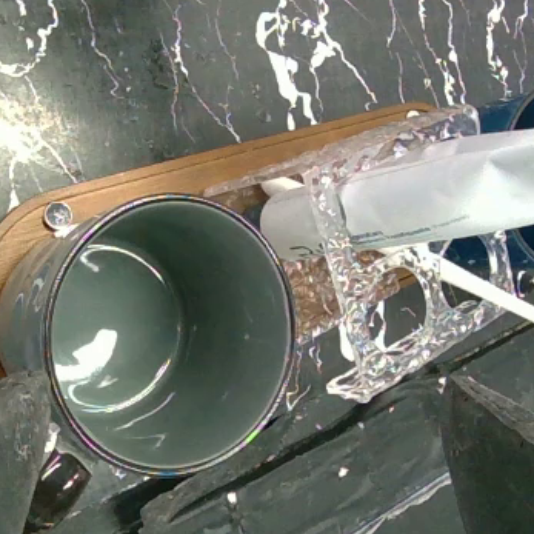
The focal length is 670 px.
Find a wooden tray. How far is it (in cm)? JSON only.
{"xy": [194, 173], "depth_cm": 31.1}
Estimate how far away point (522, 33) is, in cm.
48.0
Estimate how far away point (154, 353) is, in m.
0.296
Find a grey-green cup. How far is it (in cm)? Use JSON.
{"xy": [143, 310], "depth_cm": 29.2}
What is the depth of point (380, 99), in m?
0.408
